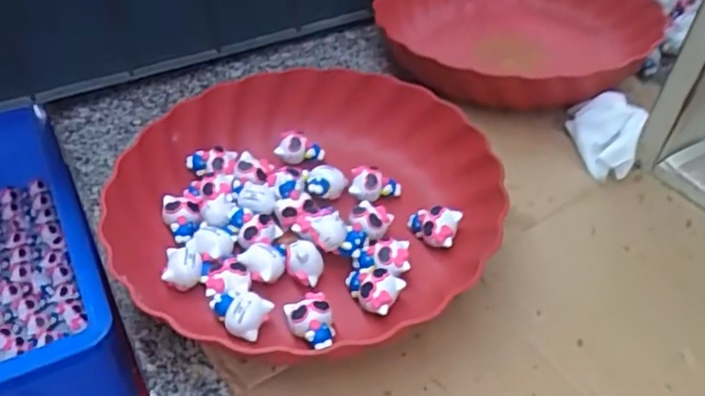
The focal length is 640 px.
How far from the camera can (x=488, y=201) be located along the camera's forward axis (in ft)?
1.31

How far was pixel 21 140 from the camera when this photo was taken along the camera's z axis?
2.526 ft

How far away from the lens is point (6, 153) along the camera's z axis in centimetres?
77.9

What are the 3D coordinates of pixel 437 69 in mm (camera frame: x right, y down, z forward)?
(65, -98, 490)

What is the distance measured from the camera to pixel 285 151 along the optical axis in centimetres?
46.8

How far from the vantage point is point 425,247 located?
42.1 centimetres

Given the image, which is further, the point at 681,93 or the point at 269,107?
the point at 269,107

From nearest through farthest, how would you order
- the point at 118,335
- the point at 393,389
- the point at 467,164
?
the point at 393,389 < the point at 467,164 < the point at 118,335

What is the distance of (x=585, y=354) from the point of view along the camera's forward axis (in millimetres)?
368

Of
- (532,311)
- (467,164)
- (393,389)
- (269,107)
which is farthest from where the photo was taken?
(269,107)

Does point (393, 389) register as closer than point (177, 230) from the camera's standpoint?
Yes

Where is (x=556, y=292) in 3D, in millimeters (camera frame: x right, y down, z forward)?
(126, 59, 399)

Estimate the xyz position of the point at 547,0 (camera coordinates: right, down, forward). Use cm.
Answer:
(18.8, -19.1, 62.3)

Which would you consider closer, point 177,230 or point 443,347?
point 443,347

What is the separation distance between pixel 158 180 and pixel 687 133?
14.84 inches

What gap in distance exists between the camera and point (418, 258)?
0.41 m

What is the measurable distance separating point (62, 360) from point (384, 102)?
322 mm

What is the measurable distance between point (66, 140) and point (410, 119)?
0.918 ft

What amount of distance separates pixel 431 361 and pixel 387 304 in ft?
0.13

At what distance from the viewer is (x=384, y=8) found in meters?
0.56

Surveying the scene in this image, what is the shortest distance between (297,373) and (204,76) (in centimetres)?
32.1

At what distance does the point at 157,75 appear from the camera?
0.57 meters

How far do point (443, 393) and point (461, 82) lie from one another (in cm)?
24.2
